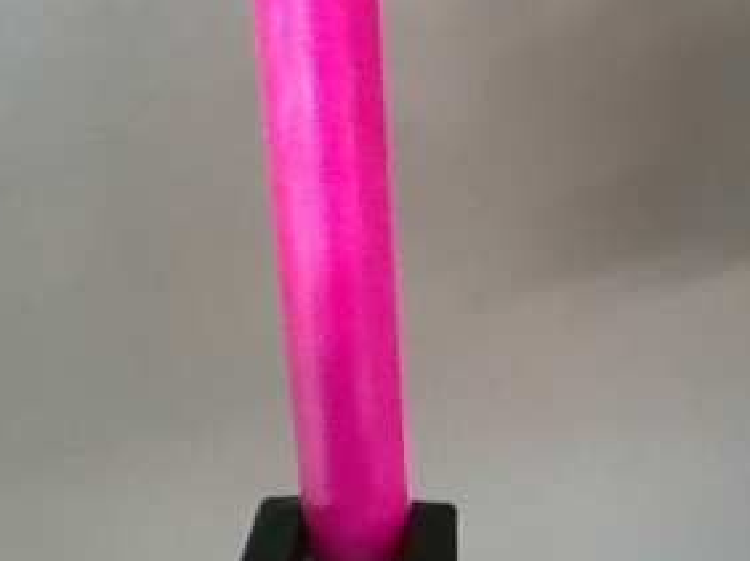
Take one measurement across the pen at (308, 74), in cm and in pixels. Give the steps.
Real size ~ 1.5 cm
Edges: (258, 78), (383, 70)
Apparent size = sqrt((383 - 258)**2 + (78 - 70)**2) = 125 px
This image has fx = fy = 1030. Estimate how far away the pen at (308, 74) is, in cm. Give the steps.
Distance = focal length * real size / apparent size = 1030 * 1.5 / 125 = 12.4 cm
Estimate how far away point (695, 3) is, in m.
0.205
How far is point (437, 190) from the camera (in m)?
0.234
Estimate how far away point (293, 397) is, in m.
0.139
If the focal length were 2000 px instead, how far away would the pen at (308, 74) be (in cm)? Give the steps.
Distance = focal length * real size / apparent size = 2000 * 1.5 / 125 = 24.0 cm
